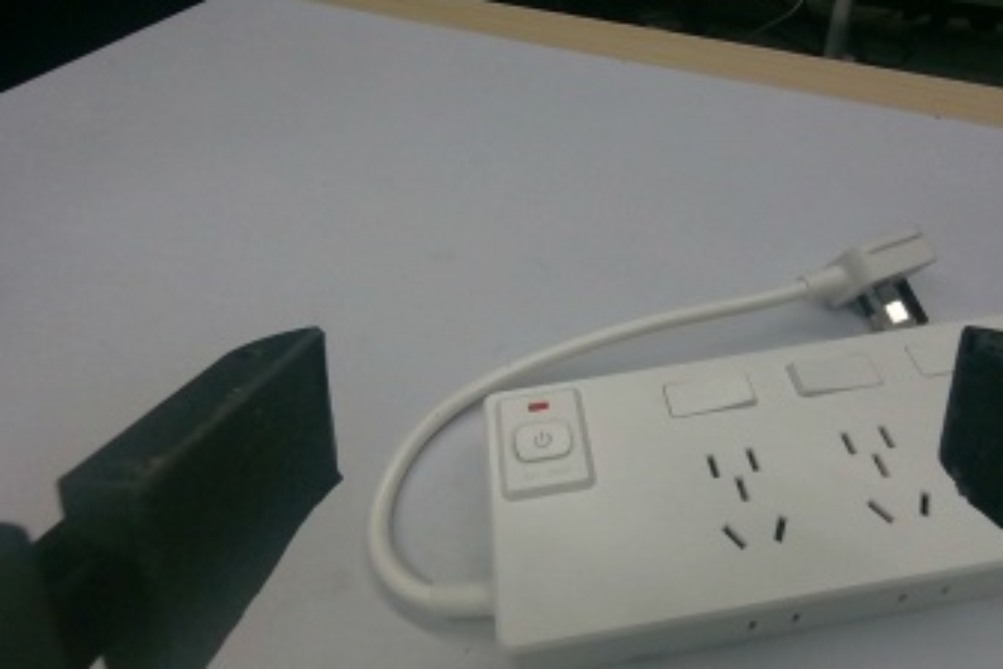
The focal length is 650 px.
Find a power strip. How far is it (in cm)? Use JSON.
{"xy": [726, 503], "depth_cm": 19.4}
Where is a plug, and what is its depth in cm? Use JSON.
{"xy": [864, 282], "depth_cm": 24.9}
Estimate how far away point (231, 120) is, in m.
0.43
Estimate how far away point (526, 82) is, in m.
0.44
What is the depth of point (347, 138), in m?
0.40
